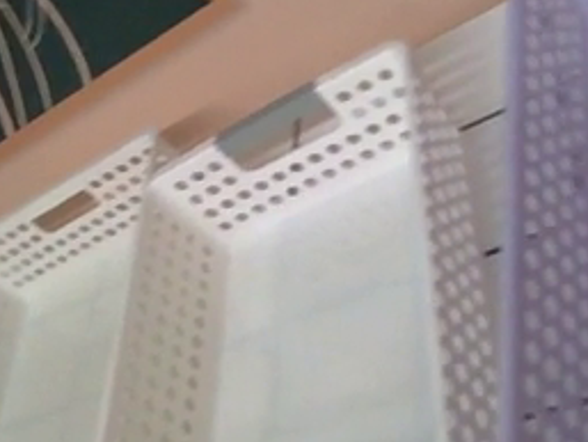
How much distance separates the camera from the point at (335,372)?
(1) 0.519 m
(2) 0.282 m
(1)
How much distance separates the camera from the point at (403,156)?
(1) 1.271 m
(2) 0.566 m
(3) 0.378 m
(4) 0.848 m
(2)
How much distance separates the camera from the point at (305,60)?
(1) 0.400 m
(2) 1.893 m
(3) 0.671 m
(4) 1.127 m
(3)
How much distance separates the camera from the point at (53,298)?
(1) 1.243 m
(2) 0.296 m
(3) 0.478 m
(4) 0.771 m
(4)
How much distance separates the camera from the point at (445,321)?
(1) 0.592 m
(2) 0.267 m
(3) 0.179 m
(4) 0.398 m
(4)
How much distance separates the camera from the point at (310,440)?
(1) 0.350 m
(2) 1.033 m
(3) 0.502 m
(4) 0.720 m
(3)
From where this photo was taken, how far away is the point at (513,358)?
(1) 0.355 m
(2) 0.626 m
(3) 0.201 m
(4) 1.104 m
(1)
